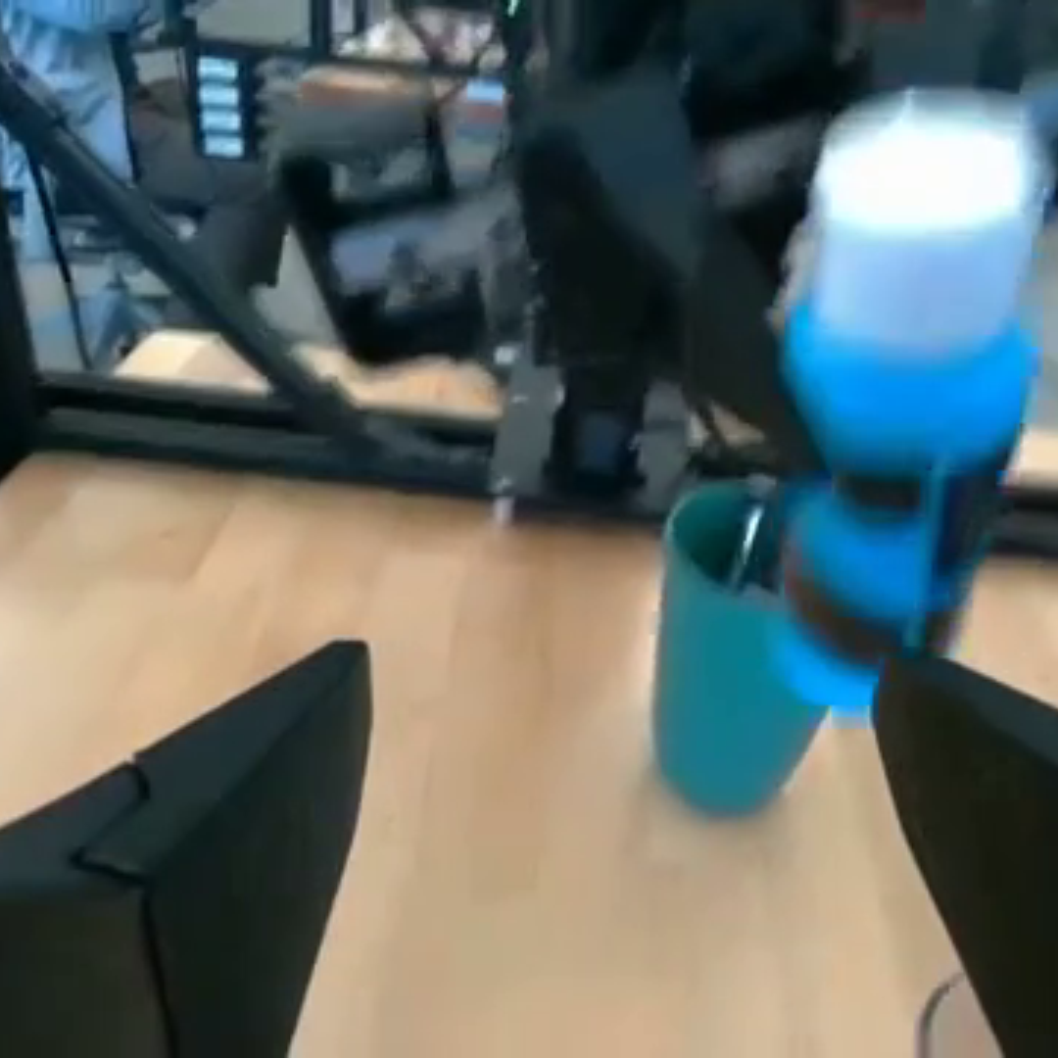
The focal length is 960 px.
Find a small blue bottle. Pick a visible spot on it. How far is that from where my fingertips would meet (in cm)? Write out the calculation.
Where the fingertips would meet: pixel (637, 685), depth ≈ 10.9 cm
Small blue bottle: pixel (912, 351), depth ≈ 12.2 cm
Ahead = object depth − fingertip depth = 12.2 − 10.9 = 1.3 cm
Right of the fingertips ≈ 3.6 cm
Down from the fingertips ≈ -4.0 cm
Total distance = √(ahead² + right² + down²) = √(1.3² + 3.6² + (-4.0)²) = 5.5 cm
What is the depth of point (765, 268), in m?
0.218
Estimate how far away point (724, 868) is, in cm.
38.1
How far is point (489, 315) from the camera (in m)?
0.213
